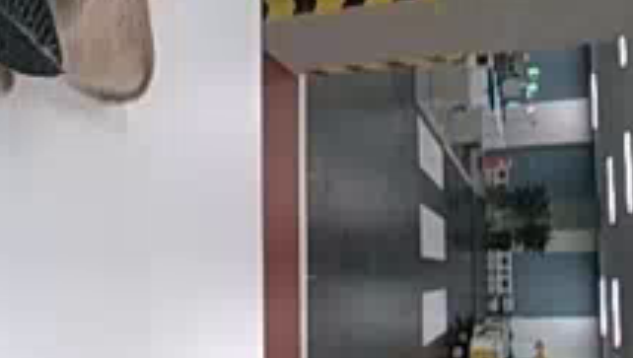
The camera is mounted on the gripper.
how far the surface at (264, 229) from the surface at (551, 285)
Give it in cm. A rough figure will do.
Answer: Roughly 1152 cm.
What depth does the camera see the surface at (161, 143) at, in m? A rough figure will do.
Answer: Looks like 0.48 m.
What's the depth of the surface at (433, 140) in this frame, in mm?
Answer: Approximately 7915 mm.
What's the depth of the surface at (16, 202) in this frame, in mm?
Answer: Estimated at 339 mm.
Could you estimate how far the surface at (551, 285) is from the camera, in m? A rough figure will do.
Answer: The surface at (551, 285) sits about 12.92 m away.
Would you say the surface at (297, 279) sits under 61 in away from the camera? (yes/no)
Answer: no
